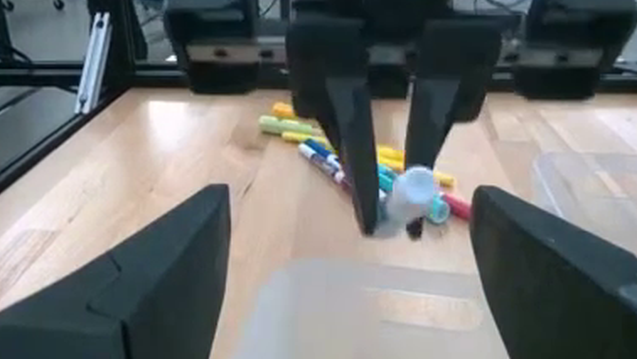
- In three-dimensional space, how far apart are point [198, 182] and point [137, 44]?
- about 0.376m
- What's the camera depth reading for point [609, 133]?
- about 0.636m
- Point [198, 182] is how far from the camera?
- about 0.520m
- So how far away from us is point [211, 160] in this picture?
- about 0.562m
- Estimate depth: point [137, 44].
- about 0.794m
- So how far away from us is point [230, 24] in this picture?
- about 0.225m
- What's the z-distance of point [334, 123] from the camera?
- about 0.221m
